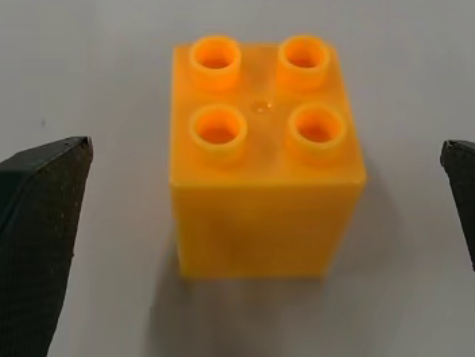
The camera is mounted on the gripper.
Q: 8 centimeters wide hole, the orange cube seen at (x=263, y=158) pass or not
A: yep
Q: The orange cube seen at (x=263, y=158) — depth in centimeters? No need to be exact.
A: 9 centimeters
Q: How long would the orange cube seen at (x=263, y=158) be if I held it up to a ruler in centimeters? No need to be exact.
A: 5 centimeters
